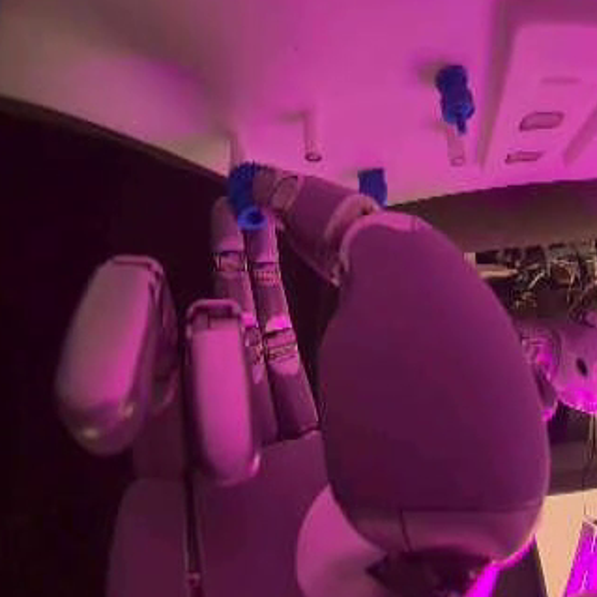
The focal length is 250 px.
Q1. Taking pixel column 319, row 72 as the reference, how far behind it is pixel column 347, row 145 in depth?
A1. 49 mm

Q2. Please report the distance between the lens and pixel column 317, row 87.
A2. 89 mm

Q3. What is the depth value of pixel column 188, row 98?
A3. 90 mm

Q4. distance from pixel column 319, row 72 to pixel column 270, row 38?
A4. 23 mm

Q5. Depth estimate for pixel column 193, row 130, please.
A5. 111 mm

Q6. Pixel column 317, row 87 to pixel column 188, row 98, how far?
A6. 55 mm

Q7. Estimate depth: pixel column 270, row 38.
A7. 67 mm

